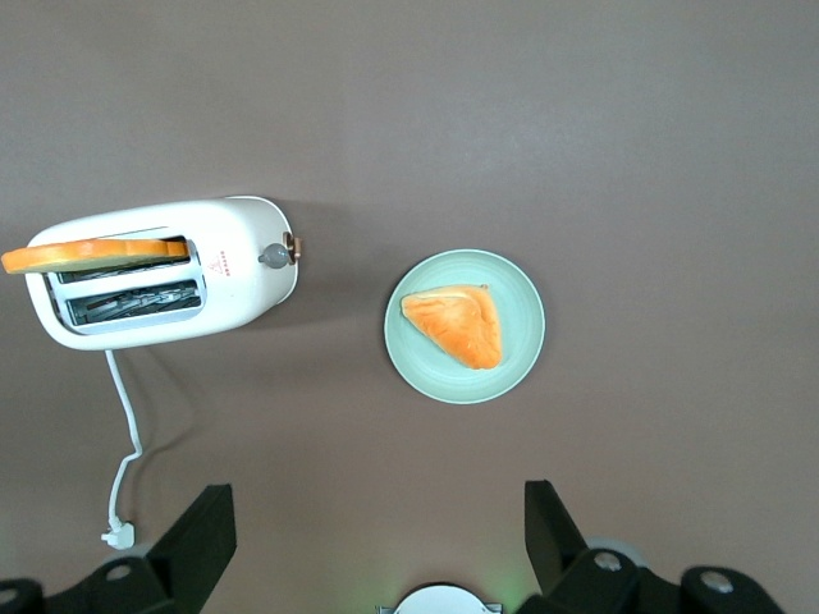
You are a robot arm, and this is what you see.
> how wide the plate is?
8.0 inches
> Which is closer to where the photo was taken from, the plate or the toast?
The toast
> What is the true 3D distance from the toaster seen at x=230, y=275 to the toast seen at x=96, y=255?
4.3 inches
